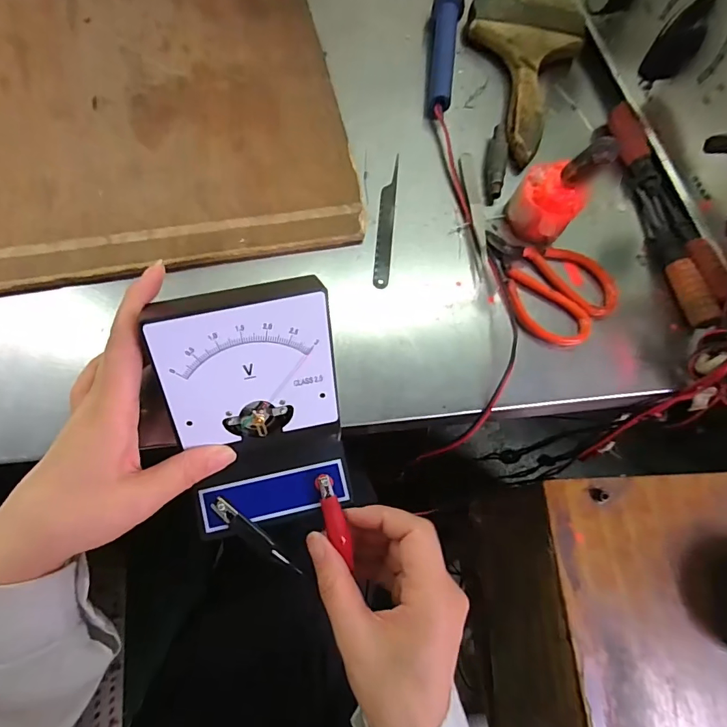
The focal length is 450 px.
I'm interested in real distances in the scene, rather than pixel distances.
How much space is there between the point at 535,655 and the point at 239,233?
1.538 feet

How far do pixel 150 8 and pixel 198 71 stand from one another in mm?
84

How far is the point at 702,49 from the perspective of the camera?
0.389 meters

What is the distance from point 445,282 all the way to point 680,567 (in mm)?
343

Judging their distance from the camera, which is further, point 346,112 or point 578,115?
point 578,115

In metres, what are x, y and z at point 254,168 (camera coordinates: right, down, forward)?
(-0.088, -0.147, 0.357)

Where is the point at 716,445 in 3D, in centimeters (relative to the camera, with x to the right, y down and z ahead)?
(86.8, 22.0, 123.9)

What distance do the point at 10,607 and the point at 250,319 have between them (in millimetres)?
185

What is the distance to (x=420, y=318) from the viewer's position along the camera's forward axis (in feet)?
1.116

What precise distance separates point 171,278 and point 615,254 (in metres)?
0.403

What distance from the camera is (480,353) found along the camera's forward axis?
33.5 cm

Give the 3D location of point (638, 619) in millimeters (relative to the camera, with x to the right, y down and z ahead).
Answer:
(233, 225, 400)

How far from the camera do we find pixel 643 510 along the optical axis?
441 mm

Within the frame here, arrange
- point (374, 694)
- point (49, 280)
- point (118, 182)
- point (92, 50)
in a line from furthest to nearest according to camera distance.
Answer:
point (92, 50)
point (118, 182)
point (49, 280)
point (374, 694)

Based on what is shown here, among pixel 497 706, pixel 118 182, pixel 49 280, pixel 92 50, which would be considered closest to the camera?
pixel 49 280

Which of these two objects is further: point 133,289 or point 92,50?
point 92,50

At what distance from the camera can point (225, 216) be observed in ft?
1.107

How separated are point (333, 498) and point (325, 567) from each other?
39 mm

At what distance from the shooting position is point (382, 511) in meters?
0.257

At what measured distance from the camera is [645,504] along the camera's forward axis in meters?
0.444

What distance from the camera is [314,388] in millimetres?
254

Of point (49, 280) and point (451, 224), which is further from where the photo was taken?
point (451, 224)

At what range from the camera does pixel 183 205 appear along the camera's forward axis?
1.101ft
